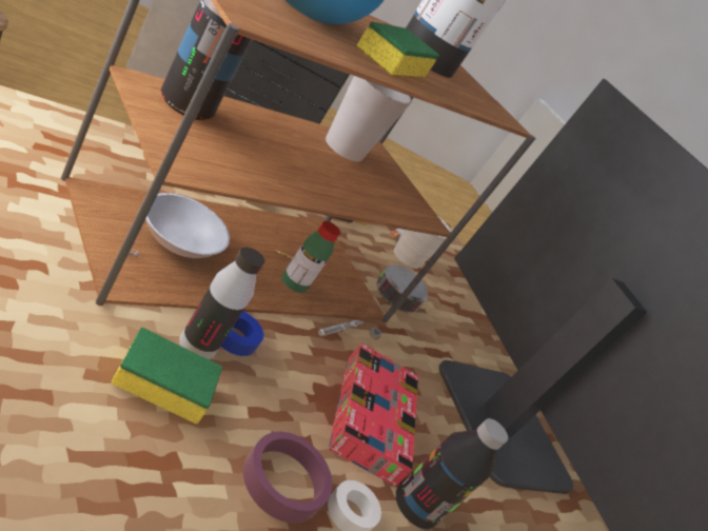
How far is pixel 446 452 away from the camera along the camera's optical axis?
0.751m

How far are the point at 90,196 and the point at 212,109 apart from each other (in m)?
0.218

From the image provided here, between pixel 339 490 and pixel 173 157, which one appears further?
pixel 339 490

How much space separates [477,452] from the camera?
737 millimetres

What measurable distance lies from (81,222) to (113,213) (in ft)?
0.186

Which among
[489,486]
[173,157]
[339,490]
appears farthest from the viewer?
[489,486]

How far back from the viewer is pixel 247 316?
86.9cm

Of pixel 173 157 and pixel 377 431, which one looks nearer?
pixel 173 157

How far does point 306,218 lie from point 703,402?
0.655 meters

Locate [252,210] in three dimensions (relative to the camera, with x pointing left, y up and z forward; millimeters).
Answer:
(166, 90, 1101)

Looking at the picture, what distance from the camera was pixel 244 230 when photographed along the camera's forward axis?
41.10 inches

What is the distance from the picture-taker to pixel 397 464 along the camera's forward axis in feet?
2.612

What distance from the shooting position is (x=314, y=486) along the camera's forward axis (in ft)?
2.438

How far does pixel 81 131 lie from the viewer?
2.822 feet

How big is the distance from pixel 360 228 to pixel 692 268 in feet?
1.924

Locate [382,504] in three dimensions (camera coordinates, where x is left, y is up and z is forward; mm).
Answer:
(-33, -273, 783)

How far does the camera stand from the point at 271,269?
39.53 inches
